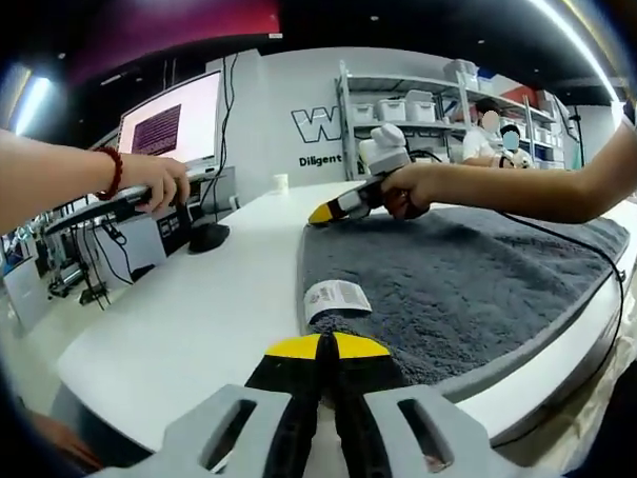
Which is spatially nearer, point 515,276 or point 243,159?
point 515,276

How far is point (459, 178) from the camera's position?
0.735ft

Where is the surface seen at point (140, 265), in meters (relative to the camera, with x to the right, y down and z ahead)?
(-1.724, 0.268, 1.664)

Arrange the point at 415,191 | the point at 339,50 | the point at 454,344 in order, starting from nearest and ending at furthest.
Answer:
the point at 454,344 < the point at 415,191 < the point at 339,50

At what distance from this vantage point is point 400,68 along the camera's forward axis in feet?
7.573

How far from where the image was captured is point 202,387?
0.100 meters

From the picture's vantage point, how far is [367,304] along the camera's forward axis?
15.3 cm

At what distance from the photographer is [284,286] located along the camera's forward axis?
0.210 meters

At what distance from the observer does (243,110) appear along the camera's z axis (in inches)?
90.18

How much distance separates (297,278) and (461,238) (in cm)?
20.0

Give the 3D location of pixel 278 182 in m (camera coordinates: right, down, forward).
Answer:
(-0.176, -0.246, 0.954)

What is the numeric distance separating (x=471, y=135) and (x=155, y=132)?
189.5 centimetres

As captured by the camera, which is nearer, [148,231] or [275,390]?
[275,390]

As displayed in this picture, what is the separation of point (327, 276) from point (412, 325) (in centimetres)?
9.2

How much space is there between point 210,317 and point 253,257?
12.8 cm

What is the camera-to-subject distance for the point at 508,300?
119 mm

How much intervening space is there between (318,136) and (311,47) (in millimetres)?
1342

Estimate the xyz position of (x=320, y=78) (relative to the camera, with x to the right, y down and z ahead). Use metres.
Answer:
(0.012, -2.071, 2.373)

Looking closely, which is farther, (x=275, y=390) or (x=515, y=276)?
(x=515, y=276)

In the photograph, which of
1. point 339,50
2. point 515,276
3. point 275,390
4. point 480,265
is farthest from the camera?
point 339,50

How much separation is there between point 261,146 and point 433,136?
7.682 feet

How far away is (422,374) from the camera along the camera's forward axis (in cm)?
8.8

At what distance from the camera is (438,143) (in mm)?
2688
